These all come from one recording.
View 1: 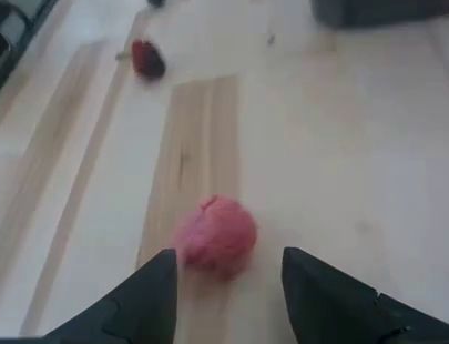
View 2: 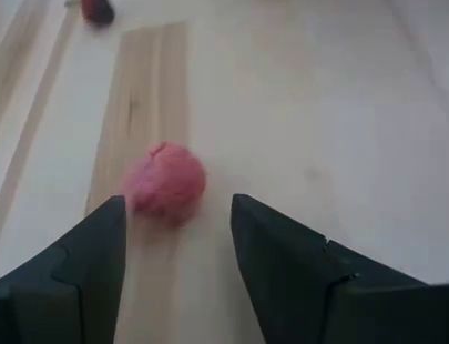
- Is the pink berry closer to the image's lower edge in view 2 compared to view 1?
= no
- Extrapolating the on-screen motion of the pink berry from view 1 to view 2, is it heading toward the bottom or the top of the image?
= the top
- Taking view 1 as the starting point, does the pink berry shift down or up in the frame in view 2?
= up
